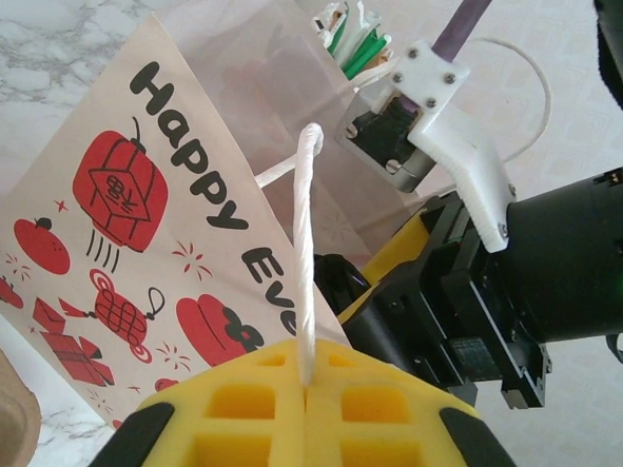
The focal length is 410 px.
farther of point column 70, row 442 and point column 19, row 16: Point column 19, row 16
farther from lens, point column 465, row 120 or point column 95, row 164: Point column 465, row 120
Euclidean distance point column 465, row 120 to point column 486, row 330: 8.6 cm
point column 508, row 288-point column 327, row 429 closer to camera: Point column 327, row 429
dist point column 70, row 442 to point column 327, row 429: 32.2 cm
